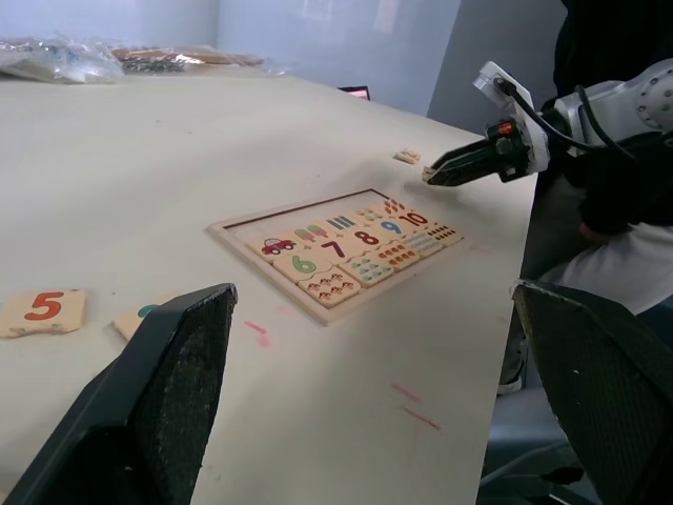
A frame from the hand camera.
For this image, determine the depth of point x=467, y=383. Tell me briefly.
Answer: From where the picture was taken, point x=467, y=383 is about 22.8 centimeters away.
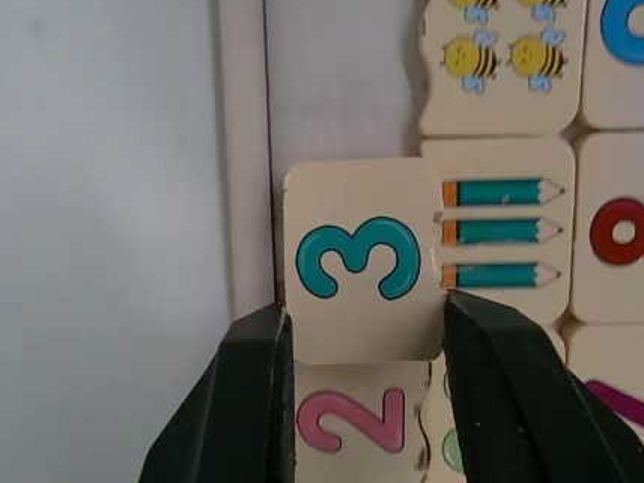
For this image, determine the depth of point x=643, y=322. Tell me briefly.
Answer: From where the picture was taken, point x=643, y=322 is about 11.2 centimeters away.
